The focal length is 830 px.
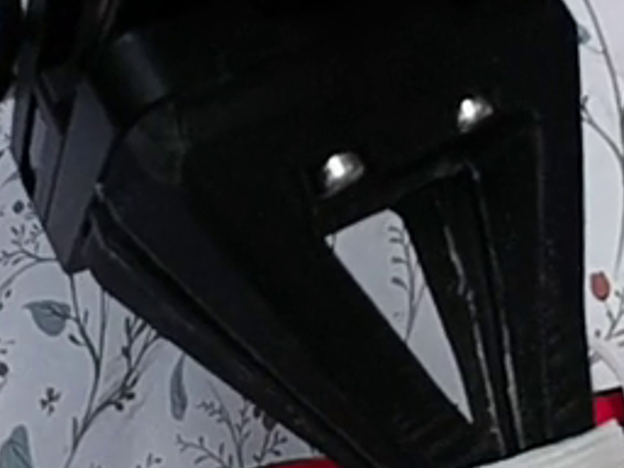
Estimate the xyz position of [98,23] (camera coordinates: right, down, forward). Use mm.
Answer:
(-23, -23, 86)

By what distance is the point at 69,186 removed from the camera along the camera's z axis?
11.2 cm

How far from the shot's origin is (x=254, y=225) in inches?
3.52

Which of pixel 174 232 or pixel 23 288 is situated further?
pixel 23 288

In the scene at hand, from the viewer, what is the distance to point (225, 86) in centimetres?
8.8

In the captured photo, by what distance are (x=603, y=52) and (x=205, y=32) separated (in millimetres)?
182

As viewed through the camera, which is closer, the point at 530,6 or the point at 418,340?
the point at 530,6

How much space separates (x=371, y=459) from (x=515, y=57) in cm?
5.6

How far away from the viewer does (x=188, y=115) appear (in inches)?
3.36

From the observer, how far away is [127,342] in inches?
11.28

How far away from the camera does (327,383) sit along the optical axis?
9.7cm

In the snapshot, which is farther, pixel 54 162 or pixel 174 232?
pixel 54 162

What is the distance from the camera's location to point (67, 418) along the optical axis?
0.939 feet

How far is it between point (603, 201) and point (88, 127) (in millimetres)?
160

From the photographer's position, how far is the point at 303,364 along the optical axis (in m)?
0.096

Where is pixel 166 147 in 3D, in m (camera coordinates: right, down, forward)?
(-0.015, -0.009, 0.085)

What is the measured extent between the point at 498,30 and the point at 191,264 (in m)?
0.050

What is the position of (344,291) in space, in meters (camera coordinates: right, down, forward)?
(0.004, 0.007, 0.095)

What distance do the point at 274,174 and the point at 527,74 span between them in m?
0.040

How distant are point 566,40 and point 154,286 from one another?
67 mm

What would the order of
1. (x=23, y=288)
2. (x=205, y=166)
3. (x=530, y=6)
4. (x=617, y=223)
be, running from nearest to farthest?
(x=205, y=166) < (x=530, y=6) < (x=617, y=223) < (x=23, y=288)

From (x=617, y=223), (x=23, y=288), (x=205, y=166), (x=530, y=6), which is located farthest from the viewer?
(x=23, y=288)

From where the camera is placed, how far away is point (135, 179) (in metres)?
0.090
